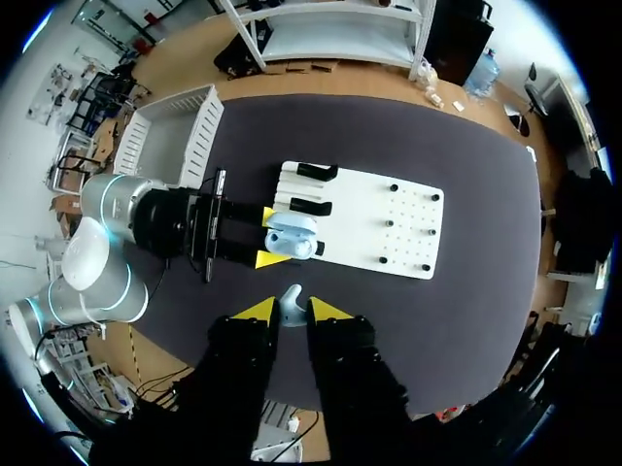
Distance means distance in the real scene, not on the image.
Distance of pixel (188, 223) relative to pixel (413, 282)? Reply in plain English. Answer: Pixel (413, 282) and pixel (188, 223) sit about 348 mm from each other.
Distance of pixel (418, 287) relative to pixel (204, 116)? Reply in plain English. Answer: Pixel (204, 116) and pixel (418, 287) sit about 526 mm from each other.
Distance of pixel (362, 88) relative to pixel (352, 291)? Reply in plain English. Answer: Pixel (352, 291) and pixel (362, 88) sit about 1336 mm from each other.
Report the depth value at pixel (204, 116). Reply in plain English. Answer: Looking through the camera, pixel (204, 116) is about 352 mm away.
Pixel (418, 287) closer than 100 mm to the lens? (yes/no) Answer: no
